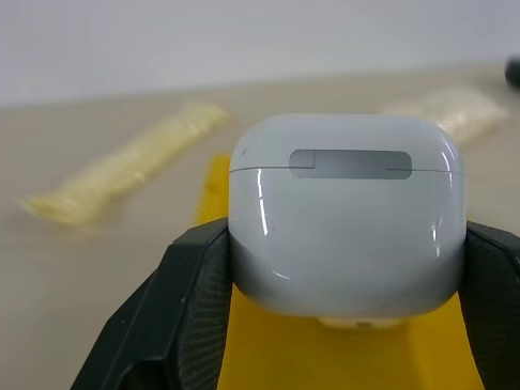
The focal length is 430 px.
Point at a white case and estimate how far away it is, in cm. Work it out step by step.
Location: (348, 215)
Opposite edges: (228, 217), (465, 217)
Span in the image = 465 - 228 = 237 px
Physical span: about 5.0 cm
Distance = focal length * physical span / span in the image = 430 * 5.0 / 237 = 9.1 cm
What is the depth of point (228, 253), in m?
0.091
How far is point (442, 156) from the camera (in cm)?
8.7
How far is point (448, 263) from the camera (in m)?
0.086
